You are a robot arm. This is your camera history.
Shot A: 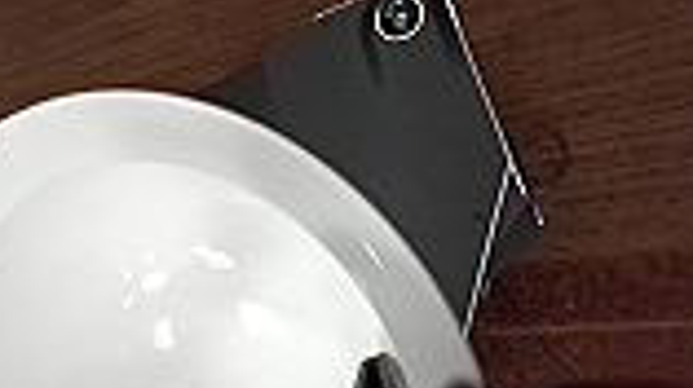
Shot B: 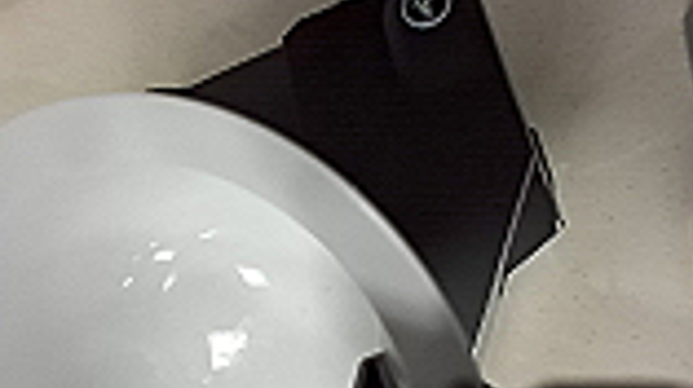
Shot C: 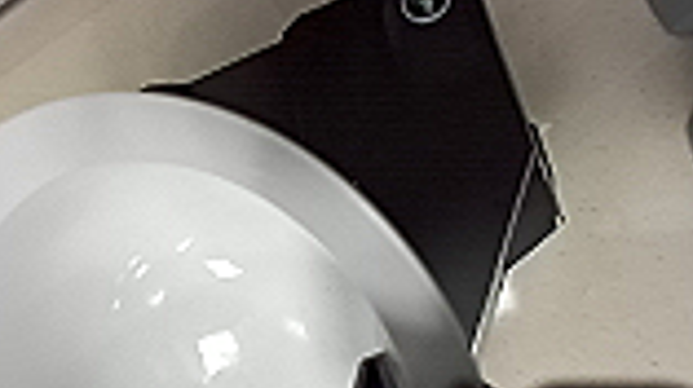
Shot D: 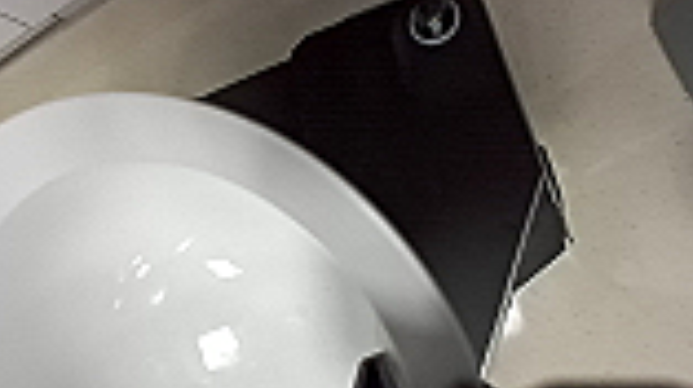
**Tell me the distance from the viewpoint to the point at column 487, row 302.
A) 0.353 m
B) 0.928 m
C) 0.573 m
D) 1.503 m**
A) 0.353 m

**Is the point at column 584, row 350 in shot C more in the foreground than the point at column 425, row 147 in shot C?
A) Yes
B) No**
B) No

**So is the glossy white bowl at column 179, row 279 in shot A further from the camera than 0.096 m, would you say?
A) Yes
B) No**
A) Yes

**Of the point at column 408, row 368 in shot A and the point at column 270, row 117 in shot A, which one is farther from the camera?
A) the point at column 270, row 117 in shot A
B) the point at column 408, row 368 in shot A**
A) the point at column 270, row 117 in shot A

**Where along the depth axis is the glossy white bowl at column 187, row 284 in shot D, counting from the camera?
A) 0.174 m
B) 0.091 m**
A) 0.174 m

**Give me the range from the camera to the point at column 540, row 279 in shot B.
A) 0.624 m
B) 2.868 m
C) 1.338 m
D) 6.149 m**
A) 0.624 m

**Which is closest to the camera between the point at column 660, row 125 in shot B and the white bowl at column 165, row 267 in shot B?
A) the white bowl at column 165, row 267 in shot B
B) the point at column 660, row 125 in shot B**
A) the white bowl at column 165, row 267 in shot B

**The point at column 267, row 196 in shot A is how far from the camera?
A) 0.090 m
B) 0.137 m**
B) 0.137 m

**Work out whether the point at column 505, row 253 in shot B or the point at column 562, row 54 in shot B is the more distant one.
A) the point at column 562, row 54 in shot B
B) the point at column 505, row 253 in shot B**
A) the point at column 562, row 54 in shot B

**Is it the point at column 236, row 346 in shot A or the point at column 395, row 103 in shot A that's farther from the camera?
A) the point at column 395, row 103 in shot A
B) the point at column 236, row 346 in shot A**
A) the point at column 395, row 103 in shot A

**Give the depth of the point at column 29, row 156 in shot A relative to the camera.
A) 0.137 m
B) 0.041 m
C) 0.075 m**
A) 0.137 m

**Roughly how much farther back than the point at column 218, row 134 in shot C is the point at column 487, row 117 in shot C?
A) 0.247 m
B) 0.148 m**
A) 0.247 m

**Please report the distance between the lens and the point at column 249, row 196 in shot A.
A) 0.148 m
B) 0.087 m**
A) 0.148 m

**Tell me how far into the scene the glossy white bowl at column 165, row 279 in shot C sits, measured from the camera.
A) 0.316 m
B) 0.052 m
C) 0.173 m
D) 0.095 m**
C) 0.173 m

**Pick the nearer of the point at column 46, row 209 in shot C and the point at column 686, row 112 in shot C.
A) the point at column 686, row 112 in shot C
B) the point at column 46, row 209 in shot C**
B) the point at column 46, row 209 in shot C

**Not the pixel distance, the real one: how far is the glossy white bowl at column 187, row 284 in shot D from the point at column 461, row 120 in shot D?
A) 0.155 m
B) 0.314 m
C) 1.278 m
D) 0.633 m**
B) 0.314 m

